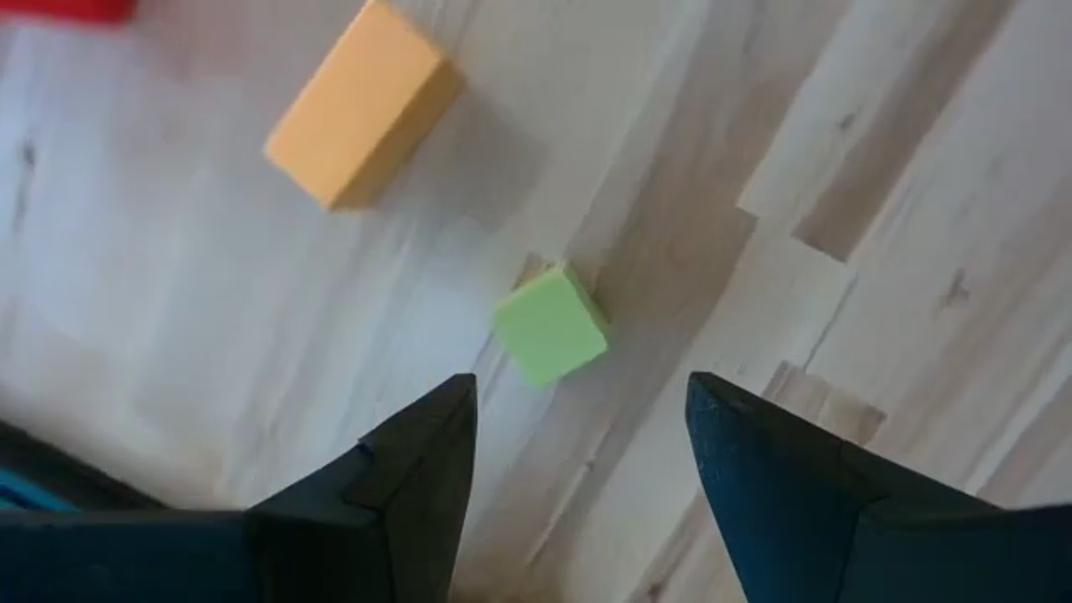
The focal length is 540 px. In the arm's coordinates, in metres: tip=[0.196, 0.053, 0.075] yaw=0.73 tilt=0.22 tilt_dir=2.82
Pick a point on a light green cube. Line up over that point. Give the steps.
Light green cube: at (550, 327)
Going straight down, the gripper lands at: (594, 336)
Offset right in the image ≈ -0.014 m
Offset up in the image ≈ 0.002 m
Image right, in the arm's axes = (cos(yaw), sin(yaw)) = (cos(0.73), sin(0.73)) = (0.745, 0.667)
Image up, in the arm's axes = (-sin(yaw), cos(yaw)) = (-0.667, 0.745)
Move = offset right · image right + offset up · image up = -0.014 · (0.745, 0.667) + 0.002 · (-0.667, 0.745) = (-0.012, -0.008) m
Goal = tip + move = (0.196, 0.053) + (-0.012, -0.008) = (0.184, 0.045) m
Distance to move = √((-0.012)² + (-0.008)²) = 0.014 m
Lined up before the move (within 0.02 m)? 0.014 < 0.02, so yes
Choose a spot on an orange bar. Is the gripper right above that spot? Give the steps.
Orange bar: at (362, 103)
Going straight down, the gripper lands at: (594, 336)
Offset right in the image ≈ -0.072 m
Offset up in the image ≈ 0.072 m
Image right, in the arm's axes = (cos(yaw), sin(yaw)) = (cos(0.73), sin(0.73)) = (0.745, 0.667)
Image up, in the arm's axes = (-sin(yaw), cos(yaw)) = (-0.667, 0.745)
Move = offset right · image right + offset up · image up = -0.072 · (0.745, 0.667) + 0.072 · (-0.667, 0.745) = (-0.102, 0.006) m
Goal = tip + move = (0.196, 0.053) + (-0.102, 0.006) = (0.094, 0.059) m
Distance to move = √((-0.102)² + 0.006²) = 0.102 m
Lined up (within 0.02 m)? 0.102 ≥ 0.02, so no
